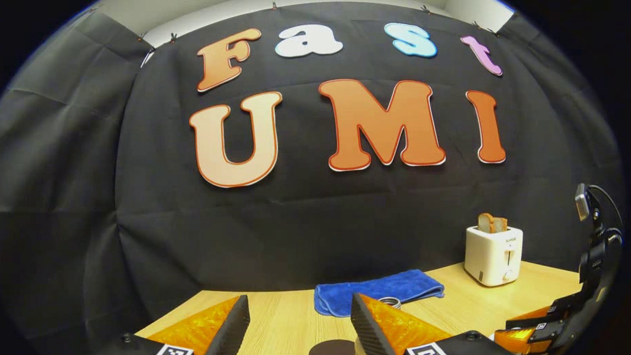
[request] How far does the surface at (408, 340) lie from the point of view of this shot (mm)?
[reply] 65 mm.
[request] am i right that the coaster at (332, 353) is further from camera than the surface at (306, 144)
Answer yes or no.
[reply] No.
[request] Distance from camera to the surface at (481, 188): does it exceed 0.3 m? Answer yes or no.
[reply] Yes.
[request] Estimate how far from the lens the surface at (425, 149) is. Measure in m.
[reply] 0.573 m.
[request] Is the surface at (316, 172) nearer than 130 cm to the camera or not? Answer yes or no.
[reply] Yes.
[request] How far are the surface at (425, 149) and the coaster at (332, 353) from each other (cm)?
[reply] 60.7 cm.
